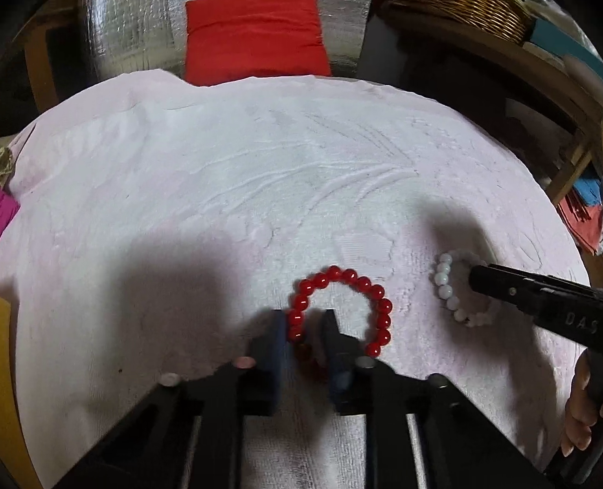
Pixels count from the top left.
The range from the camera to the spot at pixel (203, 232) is 155 mm.
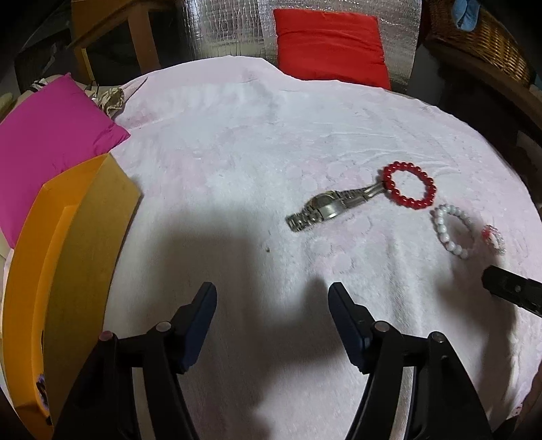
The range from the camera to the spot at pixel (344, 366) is 106 mm.
